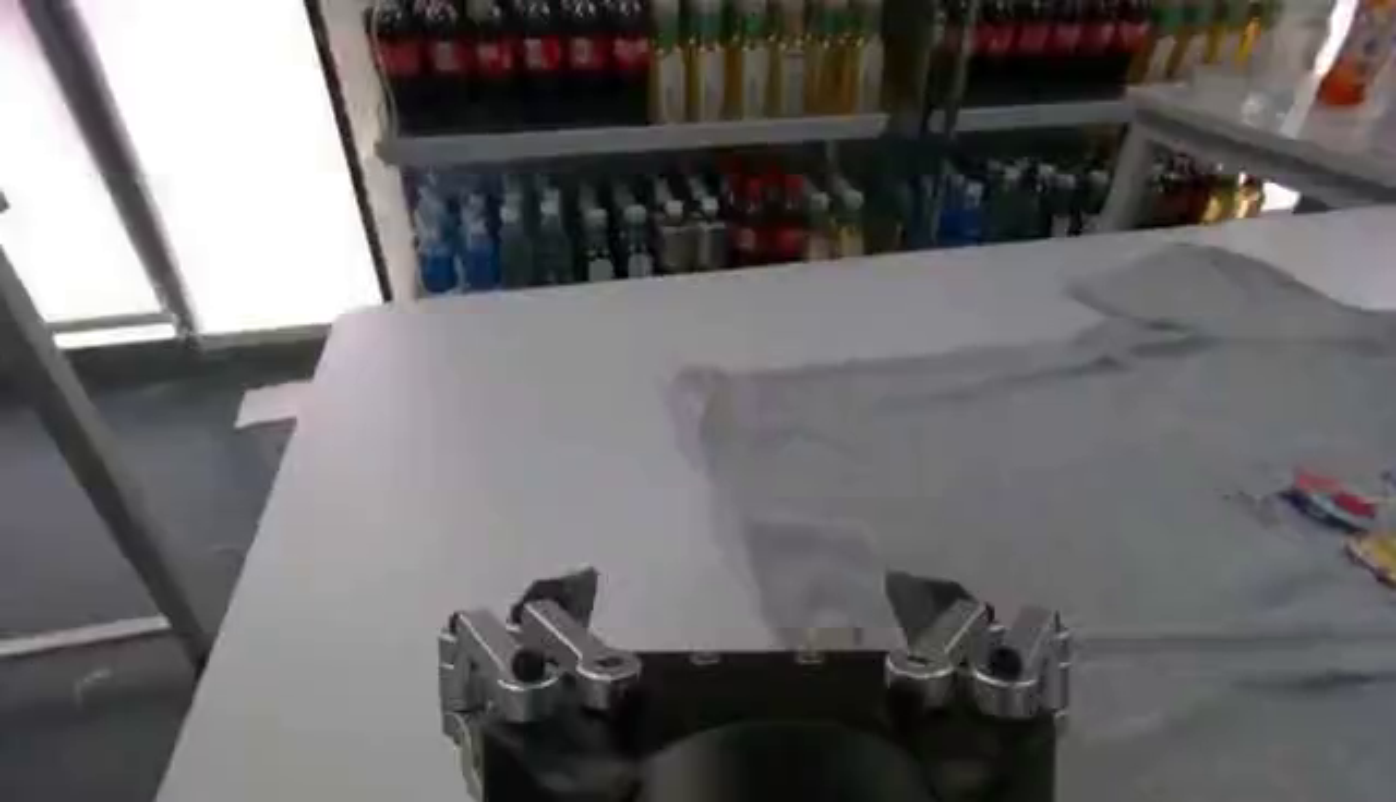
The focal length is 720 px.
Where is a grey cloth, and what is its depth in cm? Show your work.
Pixel: (1050, 471)
Opposite edges: (733, 523), (1307, 523)
Apparent size = 1307 - 733 = 574 px
True size ~ 29.0 cm
Depth = focal length * true size / apparent size = 720 * 29.0 / 574 = 36.4 cm
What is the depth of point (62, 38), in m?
1.45
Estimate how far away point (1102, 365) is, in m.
0.48
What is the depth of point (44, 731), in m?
1.10
